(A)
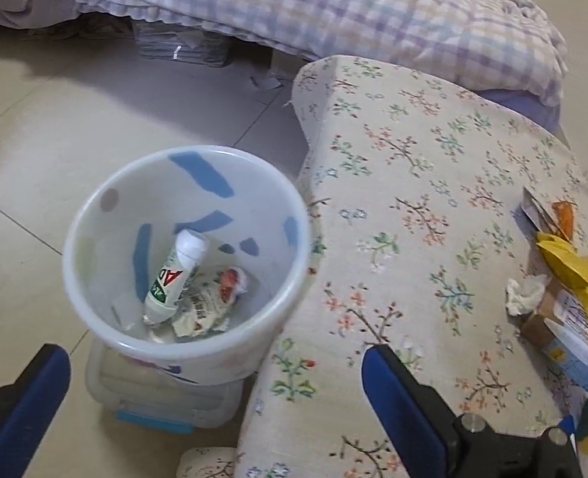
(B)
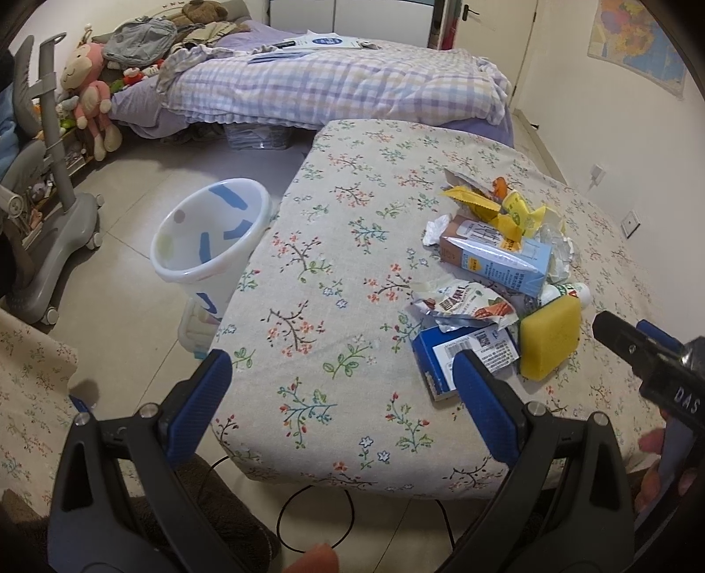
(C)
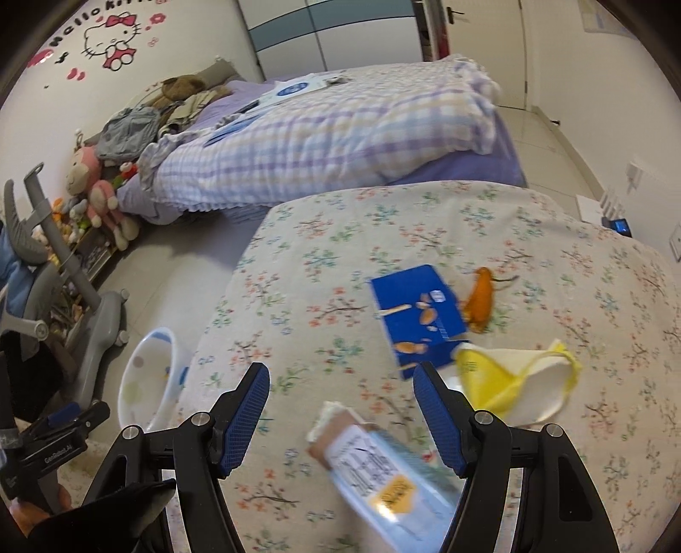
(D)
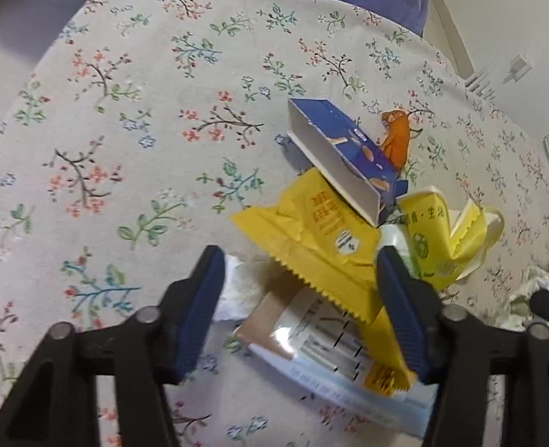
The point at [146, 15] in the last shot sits 22.9 cm from the camera.
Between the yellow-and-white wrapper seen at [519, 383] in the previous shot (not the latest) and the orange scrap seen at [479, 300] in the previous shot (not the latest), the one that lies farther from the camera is the orange scrap.
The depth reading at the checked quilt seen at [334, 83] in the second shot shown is 55.2 cm.
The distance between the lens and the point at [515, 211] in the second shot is 28.0 cm.
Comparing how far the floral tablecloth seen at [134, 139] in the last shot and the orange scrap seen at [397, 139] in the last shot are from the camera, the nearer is the floral tablecloth.
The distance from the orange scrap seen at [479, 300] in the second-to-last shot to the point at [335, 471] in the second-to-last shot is 18.9 cm.
